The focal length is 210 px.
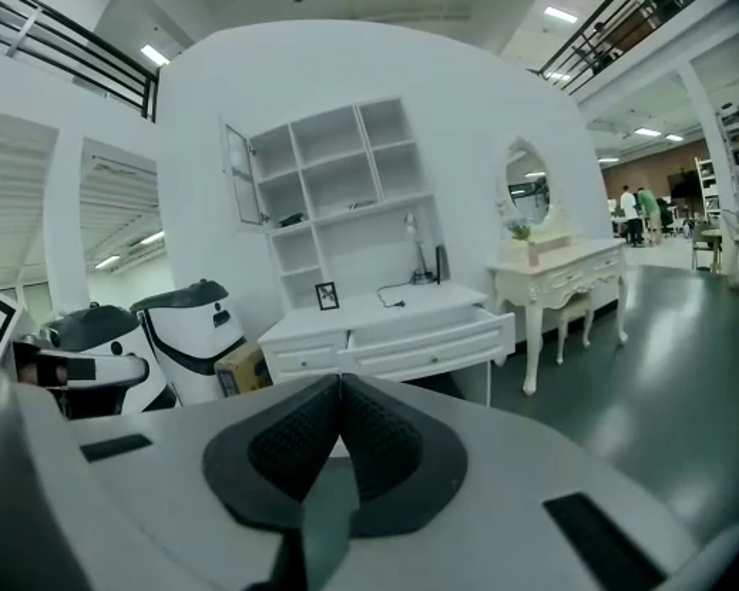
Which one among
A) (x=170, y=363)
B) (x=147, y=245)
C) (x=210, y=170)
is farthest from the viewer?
(x=147, y=245)

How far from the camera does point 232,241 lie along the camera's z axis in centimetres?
132.2

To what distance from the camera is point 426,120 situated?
1.152 metres

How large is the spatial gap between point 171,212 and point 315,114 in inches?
57.28

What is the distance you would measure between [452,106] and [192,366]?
2.257 m

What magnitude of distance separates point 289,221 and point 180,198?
1.114m

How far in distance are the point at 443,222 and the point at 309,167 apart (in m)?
0.802

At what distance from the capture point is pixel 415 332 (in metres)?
0.861

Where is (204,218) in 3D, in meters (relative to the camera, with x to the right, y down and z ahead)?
(-1.255, -0.568, 1.281)

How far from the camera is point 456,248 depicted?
53.68 inches

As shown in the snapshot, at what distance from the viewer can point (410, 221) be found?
106.6cm

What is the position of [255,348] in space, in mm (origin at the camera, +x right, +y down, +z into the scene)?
(-555, 274, 969)

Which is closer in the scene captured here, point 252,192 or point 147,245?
point 252,192

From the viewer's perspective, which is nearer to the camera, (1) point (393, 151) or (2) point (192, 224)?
(1) point (393, 151)

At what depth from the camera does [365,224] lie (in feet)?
4.331

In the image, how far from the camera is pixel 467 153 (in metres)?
1.214

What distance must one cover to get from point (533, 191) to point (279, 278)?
6.098 feet

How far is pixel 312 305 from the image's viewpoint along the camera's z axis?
53.11 inches

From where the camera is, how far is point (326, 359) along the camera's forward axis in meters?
0.880

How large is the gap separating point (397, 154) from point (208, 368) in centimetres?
159.8

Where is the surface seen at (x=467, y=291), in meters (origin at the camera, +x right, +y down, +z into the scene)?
(0.449, -0.013, 0.959)

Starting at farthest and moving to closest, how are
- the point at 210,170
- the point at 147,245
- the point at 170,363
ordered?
the point at 147,245 > the point at 210,170 > the point at 170,363

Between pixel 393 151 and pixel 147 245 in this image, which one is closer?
pixel 393 151
